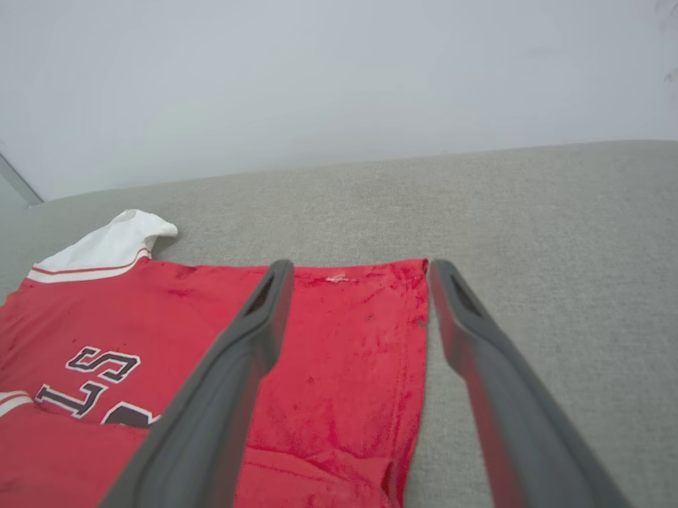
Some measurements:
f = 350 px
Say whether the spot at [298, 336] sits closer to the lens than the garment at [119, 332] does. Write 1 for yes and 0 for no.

1

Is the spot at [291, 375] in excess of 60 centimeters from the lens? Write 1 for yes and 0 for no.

0

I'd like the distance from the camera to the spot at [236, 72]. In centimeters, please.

60.8 centimeters

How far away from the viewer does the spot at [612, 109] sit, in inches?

20.1 inches

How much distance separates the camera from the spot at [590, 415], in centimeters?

18.7 centimeters

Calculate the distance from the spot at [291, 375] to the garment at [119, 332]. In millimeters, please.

172 millimeters

